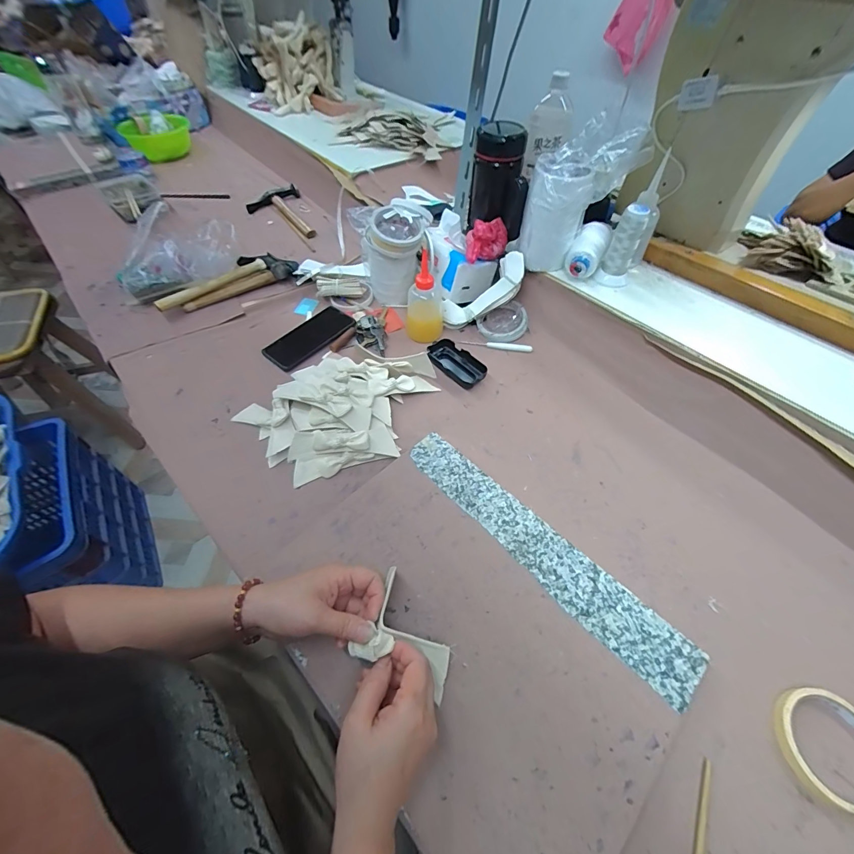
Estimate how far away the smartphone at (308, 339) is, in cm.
69.0
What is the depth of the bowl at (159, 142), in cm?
119.3
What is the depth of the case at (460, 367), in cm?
65.8
